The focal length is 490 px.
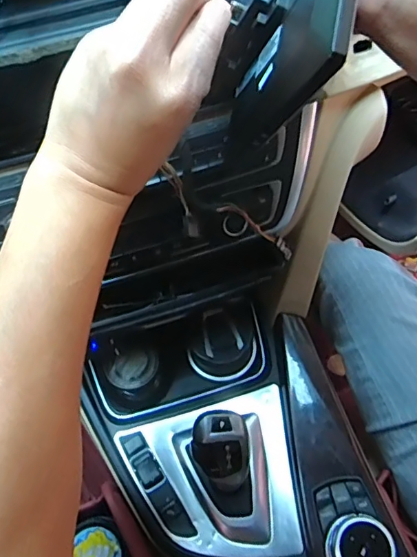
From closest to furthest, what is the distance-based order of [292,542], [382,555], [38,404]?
1. [38,404]
2. [382,555]
3. [292,542]

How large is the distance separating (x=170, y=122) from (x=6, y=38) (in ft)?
0.646

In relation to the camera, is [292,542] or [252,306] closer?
[292,542]

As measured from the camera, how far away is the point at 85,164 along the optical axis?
0.929 ft

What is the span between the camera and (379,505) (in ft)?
1.579

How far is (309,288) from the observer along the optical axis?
551 millimetres

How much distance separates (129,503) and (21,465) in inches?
12.53

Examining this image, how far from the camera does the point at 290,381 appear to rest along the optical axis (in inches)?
21.49

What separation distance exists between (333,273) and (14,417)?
41.4 centimetres

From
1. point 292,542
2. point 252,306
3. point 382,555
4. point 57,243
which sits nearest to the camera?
point 57,243

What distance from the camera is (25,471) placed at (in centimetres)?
22.2

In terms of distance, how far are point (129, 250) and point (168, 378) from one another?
0.221 metres

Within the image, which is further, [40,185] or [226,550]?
[226,550]

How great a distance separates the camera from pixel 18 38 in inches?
14.52

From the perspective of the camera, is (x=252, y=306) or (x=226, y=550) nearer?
(x=226, y=550)

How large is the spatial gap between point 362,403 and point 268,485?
13.6 centimetres

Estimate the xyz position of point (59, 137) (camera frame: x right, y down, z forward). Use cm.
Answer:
(-8.7, -8.2, 28.6)

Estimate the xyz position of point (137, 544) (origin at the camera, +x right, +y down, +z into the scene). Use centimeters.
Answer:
(-6.7, 25.1, 46.4)

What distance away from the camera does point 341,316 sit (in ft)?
1.827

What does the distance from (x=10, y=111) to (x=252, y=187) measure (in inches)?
10.64

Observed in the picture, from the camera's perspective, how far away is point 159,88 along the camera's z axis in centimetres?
25.3

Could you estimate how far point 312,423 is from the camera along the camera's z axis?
0.521 m

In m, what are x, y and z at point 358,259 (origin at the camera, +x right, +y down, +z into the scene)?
(0.171, -0.021, 0.565)
